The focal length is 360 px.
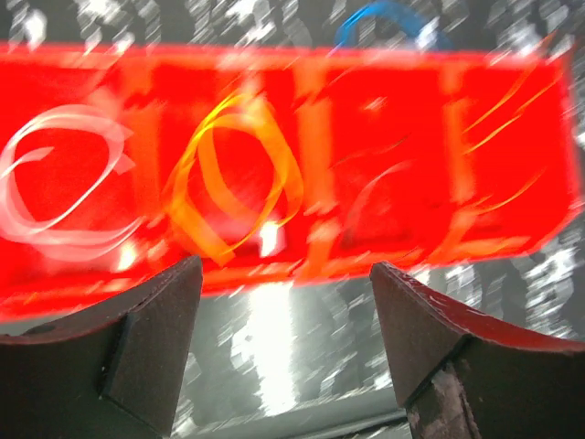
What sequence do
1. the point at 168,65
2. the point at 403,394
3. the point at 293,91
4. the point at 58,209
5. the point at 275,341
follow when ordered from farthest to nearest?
the point at 275,341 → the point at 58,209 → the point at 293,91 → the point at 168,65 → the point at 403,394

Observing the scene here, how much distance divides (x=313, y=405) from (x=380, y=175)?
0.24m

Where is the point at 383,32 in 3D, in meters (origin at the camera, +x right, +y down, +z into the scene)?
(0.093, -0.198, 0.369)

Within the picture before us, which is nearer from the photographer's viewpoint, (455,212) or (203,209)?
(455,212)

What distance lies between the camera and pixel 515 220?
14.19 inches

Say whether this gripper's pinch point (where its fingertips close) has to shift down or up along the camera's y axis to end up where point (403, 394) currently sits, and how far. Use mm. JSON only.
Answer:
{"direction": "down", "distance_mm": 35}

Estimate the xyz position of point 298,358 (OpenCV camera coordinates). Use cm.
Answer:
(0.4, 12.9, 34.0)

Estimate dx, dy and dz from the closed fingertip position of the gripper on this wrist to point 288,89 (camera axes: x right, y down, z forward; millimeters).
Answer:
(-2, -120, 120)

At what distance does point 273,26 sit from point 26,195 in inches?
10.40

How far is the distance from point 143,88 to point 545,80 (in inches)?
13.38

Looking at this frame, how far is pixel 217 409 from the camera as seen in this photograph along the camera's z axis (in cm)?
32.2

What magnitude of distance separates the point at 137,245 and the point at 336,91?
8.49 inches

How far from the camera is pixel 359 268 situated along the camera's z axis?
12.22 inches

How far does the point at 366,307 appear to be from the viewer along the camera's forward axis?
35.7 cm

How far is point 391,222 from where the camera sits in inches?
14.09

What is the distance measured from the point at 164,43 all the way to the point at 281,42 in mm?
108

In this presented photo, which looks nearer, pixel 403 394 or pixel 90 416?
pixel 90 416

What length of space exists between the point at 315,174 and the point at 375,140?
12.4 cm

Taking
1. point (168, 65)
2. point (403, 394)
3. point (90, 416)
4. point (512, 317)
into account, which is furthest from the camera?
point (512, 317)

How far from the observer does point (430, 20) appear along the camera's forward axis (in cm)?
38.1

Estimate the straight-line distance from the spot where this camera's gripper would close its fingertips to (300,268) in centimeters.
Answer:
14.2

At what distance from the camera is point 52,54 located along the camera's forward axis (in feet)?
0.74

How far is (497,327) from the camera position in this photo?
0.268ft

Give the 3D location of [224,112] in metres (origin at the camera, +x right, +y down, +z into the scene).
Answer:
(-0.060, -0.096, 0.309)

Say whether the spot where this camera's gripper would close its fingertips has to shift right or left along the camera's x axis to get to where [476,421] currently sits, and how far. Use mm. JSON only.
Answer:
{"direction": "right", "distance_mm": 40}

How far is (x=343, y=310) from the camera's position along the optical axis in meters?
0.35

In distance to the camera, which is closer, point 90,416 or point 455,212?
point 90,416
